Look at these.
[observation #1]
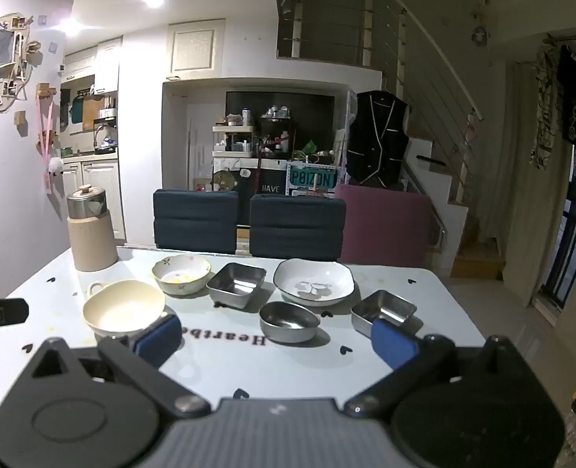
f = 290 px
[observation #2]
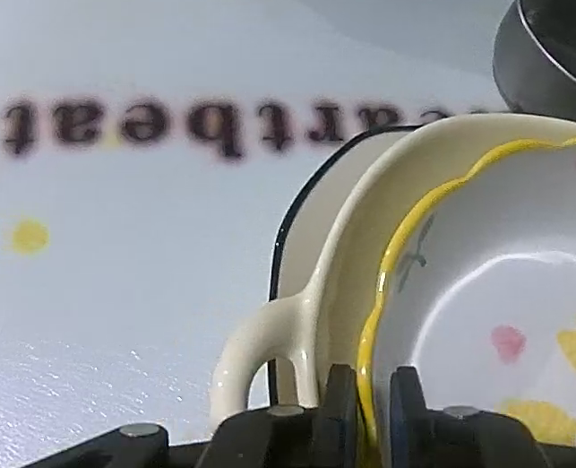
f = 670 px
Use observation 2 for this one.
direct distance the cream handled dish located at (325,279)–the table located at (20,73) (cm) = 17.2
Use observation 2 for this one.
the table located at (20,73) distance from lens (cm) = 25.8
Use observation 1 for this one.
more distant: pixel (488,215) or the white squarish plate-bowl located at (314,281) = pixel (488,215)
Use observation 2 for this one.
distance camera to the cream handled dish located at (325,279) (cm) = 16.4
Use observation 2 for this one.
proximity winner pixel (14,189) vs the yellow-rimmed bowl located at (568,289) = yellow-rimmed bowl located at (568,289)
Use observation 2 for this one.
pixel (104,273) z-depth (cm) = 22.8
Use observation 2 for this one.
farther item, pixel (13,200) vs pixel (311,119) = pixel (311,119)
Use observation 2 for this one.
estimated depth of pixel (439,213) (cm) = 18.4
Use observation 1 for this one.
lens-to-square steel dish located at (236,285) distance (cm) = 72.3
